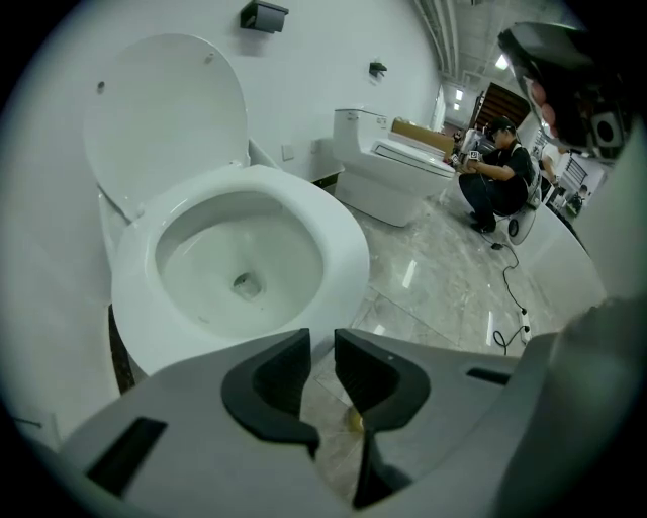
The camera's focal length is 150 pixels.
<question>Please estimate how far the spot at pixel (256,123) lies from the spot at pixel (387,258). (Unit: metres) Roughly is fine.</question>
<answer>0.94 m.</answer>
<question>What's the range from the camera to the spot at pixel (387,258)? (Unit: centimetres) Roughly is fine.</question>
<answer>75 cm.</answer>
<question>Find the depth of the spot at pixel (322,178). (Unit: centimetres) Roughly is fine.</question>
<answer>117 cm.</answer>
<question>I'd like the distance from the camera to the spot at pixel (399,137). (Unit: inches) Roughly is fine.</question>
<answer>45 in.</answer>
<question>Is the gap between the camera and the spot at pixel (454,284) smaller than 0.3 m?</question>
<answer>No.</answer>
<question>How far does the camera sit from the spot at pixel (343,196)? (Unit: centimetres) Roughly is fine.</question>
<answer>109 cm.</answer>
